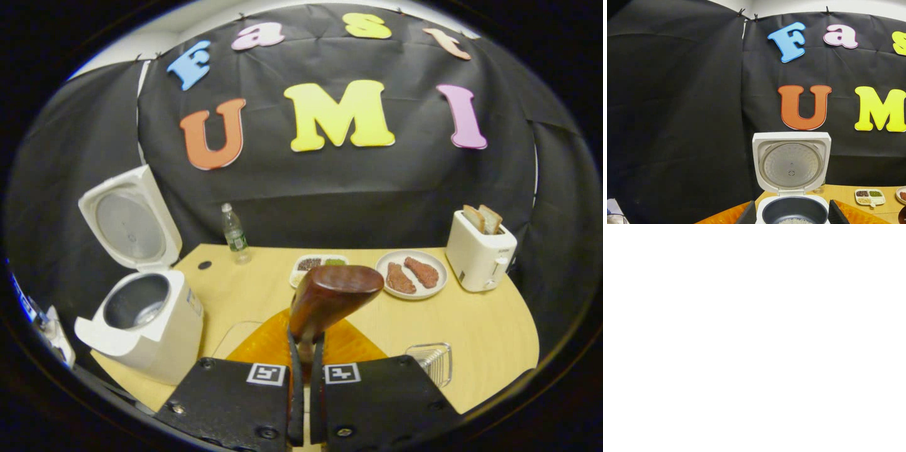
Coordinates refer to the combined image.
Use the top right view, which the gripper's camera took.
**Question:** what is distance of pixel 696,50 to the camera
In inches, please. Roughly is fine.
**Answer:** Looks like 29 inches.

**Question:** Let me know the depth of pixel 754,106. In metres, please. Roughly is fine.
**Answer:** Roughly 0.94 metres from the viewpoint.

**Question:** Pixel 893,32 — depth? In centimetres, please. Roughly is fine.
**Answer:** That's 58 centimetres.

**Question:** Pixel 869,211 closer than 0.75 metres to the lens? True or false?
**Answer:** True

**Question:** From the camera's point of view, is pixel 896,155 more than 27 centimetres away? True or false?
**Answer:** True

